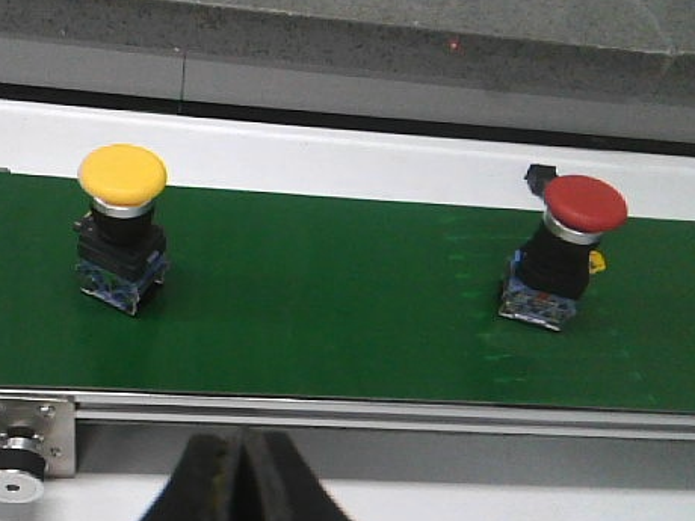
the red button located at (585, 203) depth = 0.352 meters.
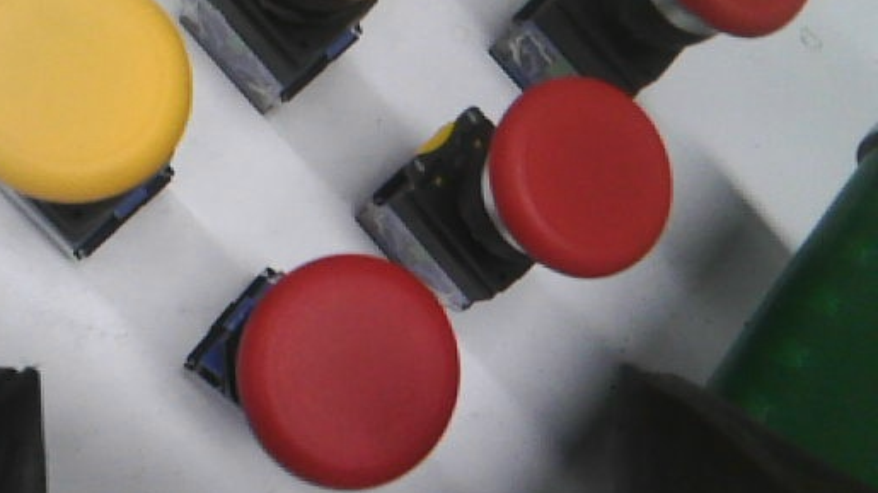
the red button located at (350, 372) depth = 0.137 meters.
